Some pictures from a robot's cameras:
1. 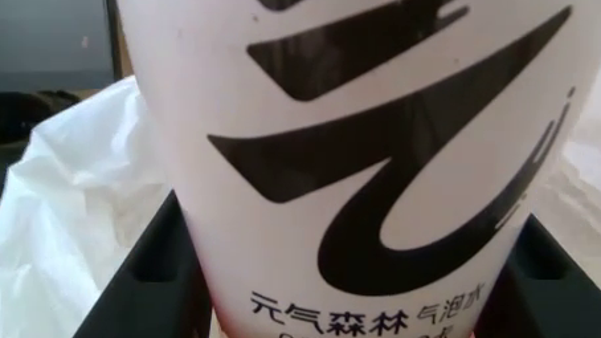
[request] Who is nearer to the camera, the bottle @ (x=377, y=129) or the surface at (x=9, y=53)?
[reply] The bottle @ (x=377, y=129).
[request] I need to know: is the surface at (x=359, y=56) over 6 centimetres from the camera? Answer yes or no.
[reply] No.
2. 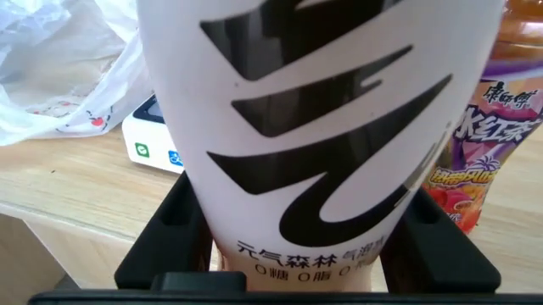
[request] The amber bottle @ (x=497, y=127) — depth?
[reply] 16.4 centimetres.
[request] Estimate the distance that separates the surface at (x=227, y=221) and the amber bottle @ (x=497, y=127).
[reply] 17.5 centimetres.
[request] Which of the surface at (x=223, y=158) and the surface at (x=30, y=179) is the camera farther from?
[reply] The surface at (x=30, y=179).
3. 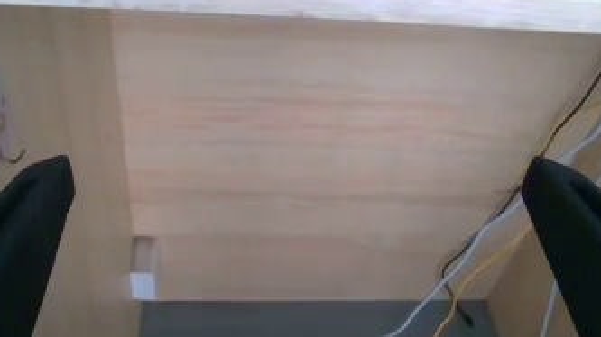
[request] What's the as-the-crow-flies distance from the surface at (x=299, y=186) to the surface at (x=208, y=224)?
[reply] 17.3 centimetres.
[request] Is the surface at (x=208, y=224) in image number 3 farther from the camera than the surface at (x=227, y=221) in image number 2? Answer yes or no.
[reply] Yes.
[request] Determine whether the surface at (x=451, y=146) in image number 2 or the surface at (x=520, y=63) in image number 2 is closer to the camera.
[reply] The surface at (x=520, y=63) in image number 2.
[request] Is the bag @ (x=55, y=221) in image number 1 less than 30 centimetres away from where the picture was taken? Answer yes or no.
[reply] Yes.
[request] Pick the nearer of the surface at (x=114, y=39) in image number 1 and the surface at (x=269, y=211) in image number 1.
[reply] The surface at (x=269, y=211) in image number 1.
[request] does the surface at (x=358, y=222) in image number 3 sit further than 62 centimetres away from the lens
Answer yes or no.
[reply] Yes.
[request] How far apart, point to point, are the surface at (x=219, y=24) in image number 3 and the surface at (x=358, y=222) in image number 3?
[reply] 45.9 centimetres.
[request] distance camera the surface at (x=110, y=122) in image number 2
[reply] 39.1 centimetres.
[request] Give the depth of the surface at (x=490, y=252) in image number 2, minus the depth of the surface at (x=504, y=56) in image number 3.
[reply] -64.2 centimetres.
